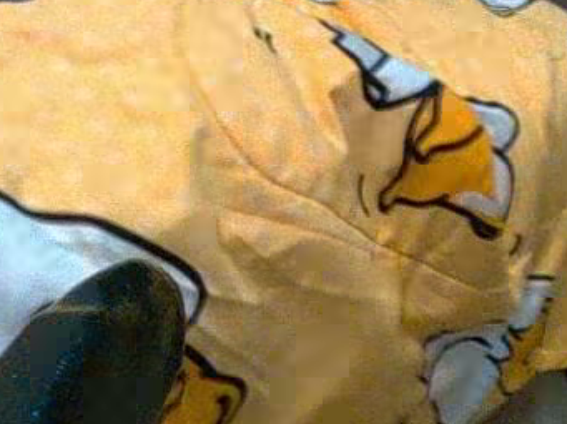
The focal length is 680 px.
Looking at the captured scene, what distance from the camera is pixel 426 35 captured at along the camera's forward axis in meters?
0.67

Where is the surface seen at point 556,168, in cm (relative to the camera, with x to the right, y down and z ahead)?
(27.8, -4.4, 66.9)

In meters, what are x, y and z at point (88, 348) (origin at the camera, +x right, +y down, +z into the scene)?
(-0.021, 0.015, 0.074)

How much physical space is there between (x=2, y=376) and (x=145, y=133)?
14.35 inches

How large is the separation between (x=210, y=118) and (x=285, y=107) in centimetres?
5.4

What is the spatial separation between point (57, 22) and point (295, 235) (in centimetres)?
22.1

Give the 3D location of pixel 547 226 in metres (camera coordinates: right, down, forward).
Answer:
(0.282, 0.017, 0.697)

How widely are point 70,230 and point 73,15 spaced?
0.19m

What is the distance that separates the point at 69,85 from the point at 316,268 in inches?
7.78

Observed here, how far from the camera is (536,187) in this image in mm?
628

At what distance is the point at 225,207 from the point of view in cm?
41.7

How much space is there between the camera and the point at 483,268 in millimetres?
537

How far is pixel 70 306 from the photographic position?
8.3 centimetres

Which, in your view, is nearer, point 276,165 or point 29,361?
point 29,361

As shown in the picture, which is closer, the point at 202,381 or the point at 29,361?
the point at 29,361

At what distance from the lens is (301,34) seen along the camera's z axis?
0.52 metres

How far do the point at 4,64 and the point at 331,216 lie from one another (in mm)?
233

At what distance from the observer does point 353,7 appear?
68.9 centimetres

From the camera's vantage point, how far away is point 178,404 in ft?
1.30

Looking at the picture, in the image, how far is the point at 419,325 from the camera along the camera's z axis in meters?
0.54

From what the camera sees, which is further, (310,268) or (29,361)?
(310,268)
